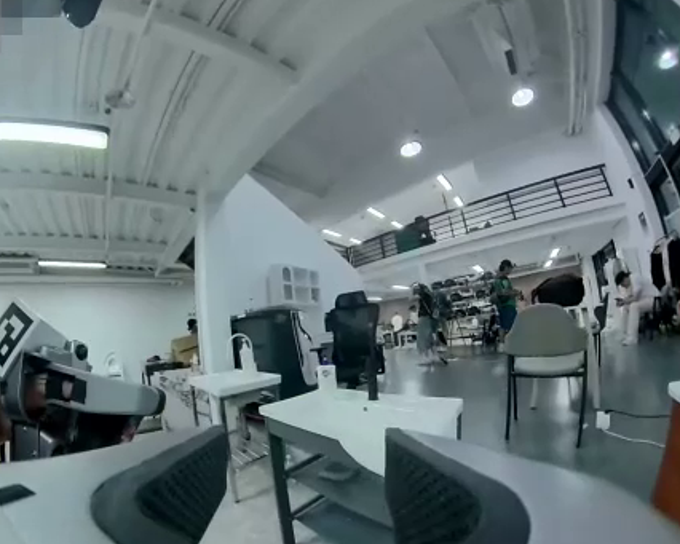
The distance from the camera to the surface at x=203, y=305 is 2.09 m.
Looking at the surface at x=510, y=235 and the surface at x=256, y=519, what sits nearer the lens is the surface at x=256, y=519.
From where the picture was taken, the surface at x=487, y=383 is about 2.41 m away.
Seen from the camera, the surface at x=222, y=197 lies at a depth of 2.53 m.
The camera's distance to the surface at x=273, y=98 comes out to 1.68 m.
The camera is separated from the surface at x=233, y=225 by 3.43 m.
